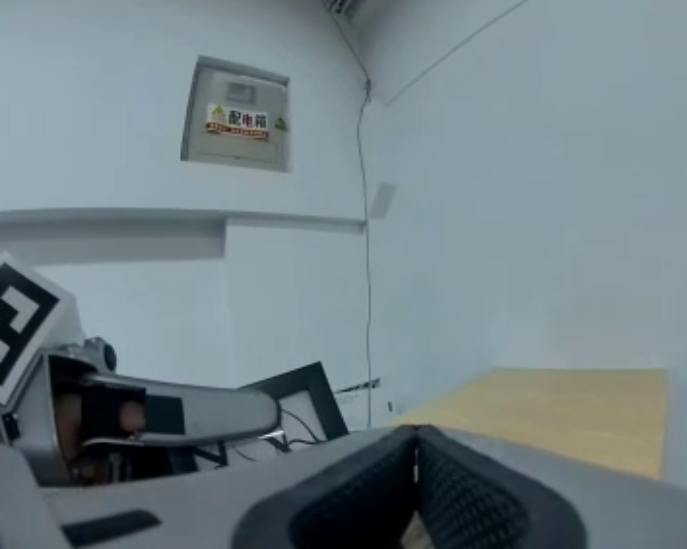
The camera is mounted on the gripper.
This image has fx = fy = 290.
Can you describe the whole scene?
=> The view looks up at pale walls, with a metal panel bearing Chinese characters set high on one wall and a thin cable hanging down near the corner. A flat yellowish surface sits on the right, and a grey device with a black-and-white marker is on the left. Dark textured gripper jaws fill the bottom of the view.
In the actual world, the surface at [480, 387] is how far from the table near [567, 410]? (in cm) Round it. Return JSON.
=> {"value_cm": 32}
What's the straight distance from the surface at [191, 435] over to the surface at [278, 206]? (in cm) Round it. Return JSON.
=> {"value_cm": 120}
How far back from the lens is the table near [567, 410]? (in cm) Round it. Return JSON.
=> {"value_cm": 48}
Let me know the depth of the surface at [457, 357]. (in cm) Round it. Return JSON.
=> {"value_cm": 112}
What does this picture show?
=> It shows a wrist or gripper camera's view of a pale-walled room, with dark gripper jaws at the bottom and a metal panel set high in the wall.
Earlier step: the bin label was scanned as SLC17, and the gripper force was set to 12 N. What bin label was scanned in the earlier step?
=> The scanned bin label was SLC17.
